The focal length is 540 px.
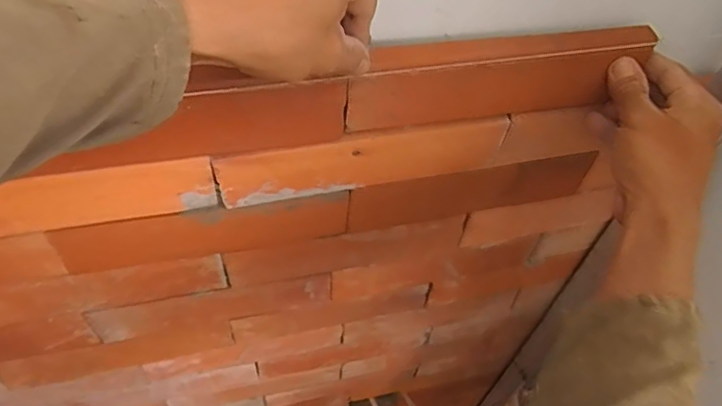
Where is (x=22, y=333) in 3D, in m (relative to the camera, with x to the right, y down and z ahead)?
(-0.311, 0.119, 0.494)

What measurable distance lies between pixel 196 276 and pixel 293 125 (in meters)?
0.203

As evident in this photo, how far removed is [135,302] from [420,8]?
362 millimetres

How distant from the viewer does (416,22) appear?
1.174 ft

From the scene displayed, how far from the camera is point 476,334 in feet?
2.521

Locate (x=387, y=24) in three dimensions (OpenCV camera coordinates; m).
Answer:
(0.017, -0.117, 0.352)

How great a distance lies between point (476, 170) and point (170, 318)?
1.084 ft

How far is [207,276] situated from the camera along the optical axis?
1.626ft

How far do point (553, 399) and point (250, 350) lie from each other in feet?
1.350

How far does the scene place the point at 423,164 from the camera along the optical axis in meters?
0.443

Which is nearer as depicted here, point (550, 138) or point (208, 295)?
point (550, 138)

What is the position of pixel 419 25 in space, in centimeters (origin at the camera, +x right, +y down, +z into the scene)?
(3.9, -11.9, 36.0)

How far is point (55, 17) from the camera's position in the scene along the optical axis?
0.207 meters

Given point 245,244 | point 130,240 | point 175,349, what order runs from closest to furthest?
point 130,240, point 245,244, point 175,349

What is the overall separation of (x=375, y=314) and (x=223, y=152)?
1.109 feet

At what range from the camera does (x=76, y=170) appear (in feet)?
1.149

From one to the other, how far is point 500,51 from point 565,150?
148 millimetres

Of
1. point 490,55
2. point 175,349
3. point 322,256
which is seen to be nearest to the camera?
point 490,55

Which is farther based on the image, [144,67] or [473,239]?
[473,239]

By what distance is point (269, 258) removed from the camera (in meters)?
0.496

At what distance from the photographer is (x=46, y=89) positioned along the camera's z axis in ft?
0.709

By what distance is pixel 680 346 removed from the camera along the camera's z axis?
0.288m
